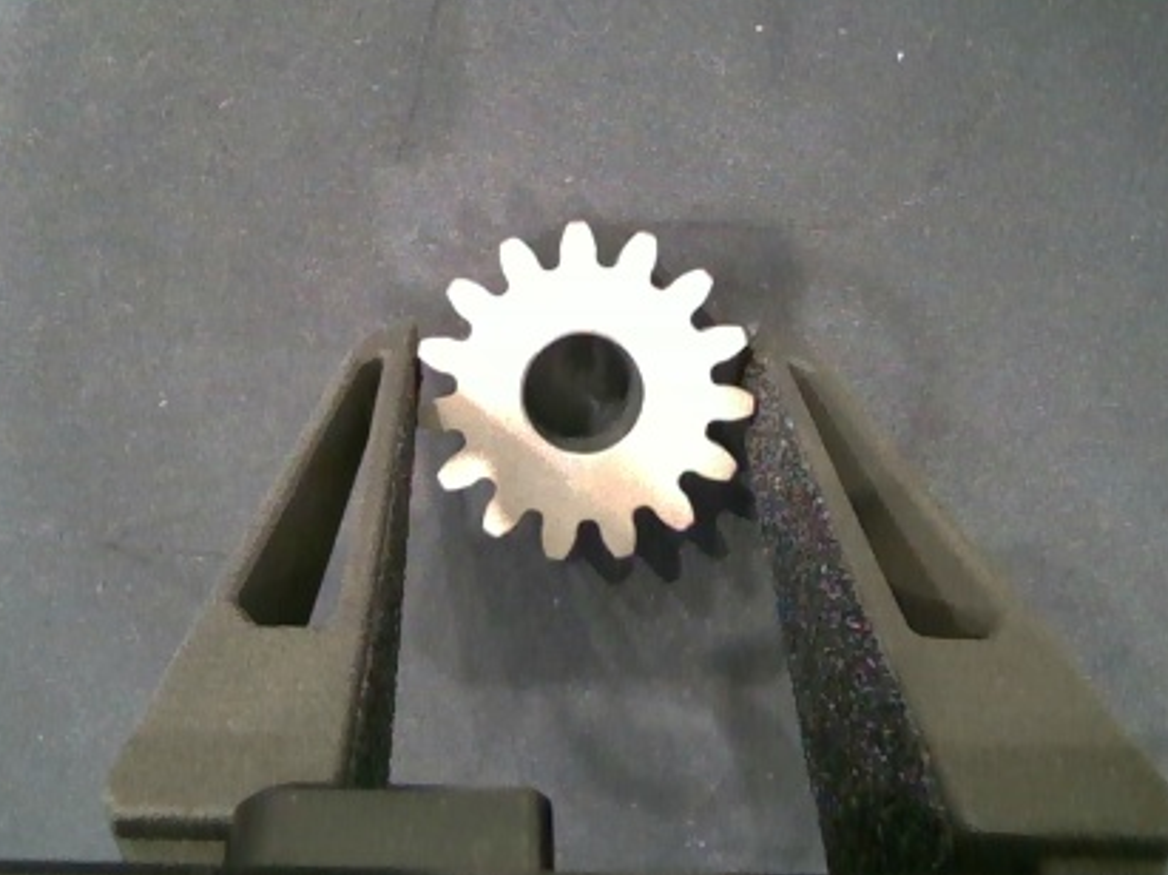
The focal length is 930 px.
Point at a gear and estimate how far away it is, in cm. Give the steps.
Pixel: (635, 396)
Endpoints: (564, 232), (616, 555)
Size in pixels = √((616 − 564)² + (555 − 232)²) = 327 px
Actual size ≈ 4.2 cm
Distance = focal length × actual size ÷ size in pixels = 930 × 4.2 ÷ 327 = 11.9 cm
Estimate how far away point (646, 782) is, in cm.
14.5
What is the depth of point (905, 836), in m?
0.071
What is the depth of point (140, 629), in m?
0.145
